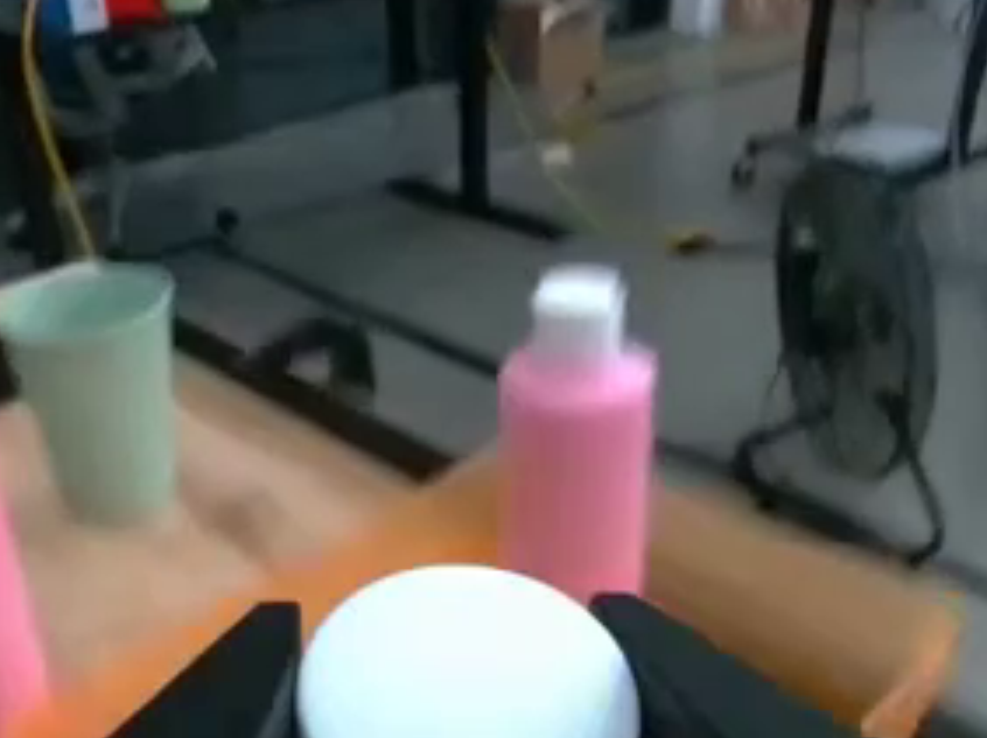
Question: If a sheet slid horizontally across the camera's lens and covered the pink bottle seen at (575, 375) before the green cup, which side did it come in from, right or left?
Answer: right

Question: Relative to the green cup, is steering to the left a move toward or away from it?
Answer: toward

